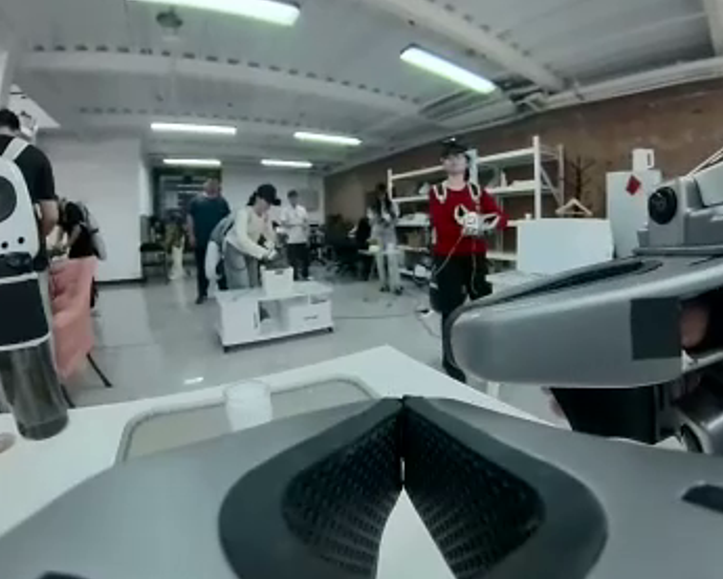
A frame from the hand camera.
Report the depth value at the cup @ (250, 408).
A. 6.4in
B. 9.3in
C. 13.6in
C.

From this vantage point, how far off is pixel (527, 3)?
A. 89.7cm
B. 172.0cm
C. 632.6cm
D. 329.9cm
B.

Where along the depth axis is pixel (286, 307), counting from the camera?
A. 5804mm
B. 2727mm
B.

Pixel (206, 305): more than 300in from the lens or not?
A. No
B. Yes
A.

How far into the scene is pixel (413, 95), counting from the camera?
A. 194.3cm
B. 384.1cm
B.

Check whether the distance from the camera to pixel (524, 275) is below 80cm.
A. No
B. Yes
A.

